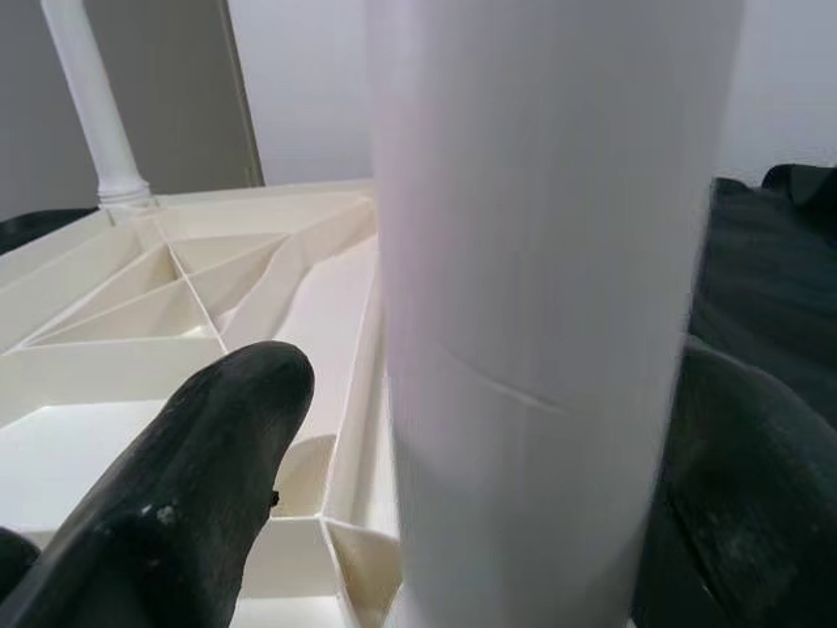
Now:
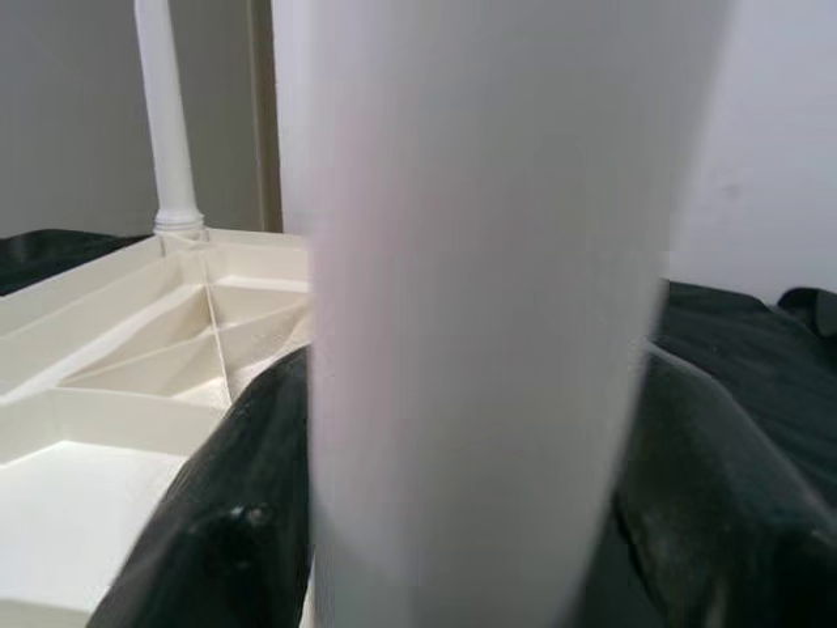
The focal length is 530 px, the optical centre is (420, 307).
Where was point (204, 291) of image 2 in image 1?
[165, 246]
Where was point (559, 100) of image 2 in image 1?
out of view
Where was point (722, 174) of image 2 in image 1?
hidden
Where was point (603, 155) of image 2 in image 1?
out of view
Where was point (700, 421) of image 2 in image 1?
on the gripper
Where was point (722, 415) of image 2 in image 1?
on the gripper
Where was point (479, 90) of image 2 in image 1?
out of view
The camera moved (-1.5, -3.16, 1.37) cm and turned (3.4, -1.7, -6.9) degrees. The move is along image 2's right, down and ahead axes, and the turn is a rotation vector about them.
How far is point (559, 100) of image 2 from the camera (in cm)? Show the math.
Same point in image 1: out of view, so can't triangulate
Depth by eye: about 5.3 cm
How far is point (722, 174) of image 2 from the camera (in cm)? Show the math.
Same point in image 1: hidden, so can't triangulate
Depth by eye: about 50.4 cm
